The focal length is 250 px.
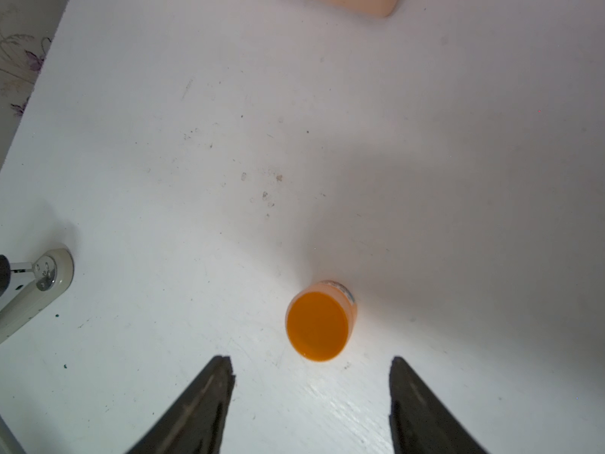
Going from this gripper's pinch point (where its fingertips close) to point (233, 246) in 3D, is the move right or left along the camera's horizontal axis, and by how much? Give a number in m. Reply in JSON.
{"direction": "left", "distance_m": 0.049}

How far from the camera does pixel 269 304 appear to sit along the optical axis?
0.547ft

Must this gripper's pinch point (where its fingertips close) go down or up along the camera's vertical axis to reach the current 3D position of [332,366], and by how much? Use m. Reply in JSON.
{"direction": "down", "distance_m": 0.028}

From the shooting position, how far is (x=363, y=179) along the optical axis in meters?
0.155

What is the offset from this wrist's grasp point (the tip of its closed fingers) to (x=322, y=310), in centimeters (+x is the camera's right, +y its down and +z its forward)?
(0.9, -1.2, 2.8)

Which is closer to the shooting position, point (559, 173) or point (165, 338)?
point (559, 173)

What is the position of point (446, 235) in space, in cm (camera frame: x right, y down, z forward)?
(7.9, 0.4, 13.9)

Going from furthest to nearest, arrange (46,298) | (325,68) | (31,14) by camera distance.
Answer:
(31,14), (46,298), (325,68)

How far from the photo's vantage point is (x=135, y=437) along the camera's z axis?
191mm

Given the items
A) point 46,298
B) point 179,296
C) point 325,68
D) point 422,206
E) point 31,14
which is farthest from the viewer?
point 31,14

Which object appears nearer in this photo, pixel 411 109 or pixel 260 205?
pixel 411 109

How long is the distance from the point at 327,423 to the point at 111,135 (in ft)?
0.877

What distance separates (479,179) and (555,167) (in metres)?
0.033

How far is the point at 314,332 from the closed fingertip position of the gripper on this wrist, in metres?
0.028

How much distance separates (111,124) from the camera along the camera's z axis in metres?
0.223

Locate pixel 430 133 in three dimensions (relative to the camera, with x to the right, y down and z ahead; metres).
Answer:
(0.074, -0.050, 0.145)

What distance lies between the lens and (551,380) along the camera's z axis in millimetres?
122

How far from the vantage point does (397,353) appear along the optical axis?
14.2cm

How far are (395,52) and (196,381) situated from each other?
0.186 m

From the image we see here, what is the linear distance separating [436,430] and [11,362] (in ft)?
1.179

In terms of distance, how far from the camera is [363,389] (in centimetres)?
14.6

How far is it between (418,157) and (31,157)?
35.4 cm

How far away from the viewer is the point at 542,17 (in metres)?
0.133

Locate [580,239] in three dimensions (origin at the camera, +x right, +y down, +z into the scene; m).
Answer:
(0.134, 0.006, 0.122)

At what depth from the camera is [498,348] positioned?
129 millimetres

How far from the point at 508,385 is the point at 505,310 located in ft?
0.112

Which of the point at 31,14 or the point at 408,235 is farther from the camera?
the point at 31,14
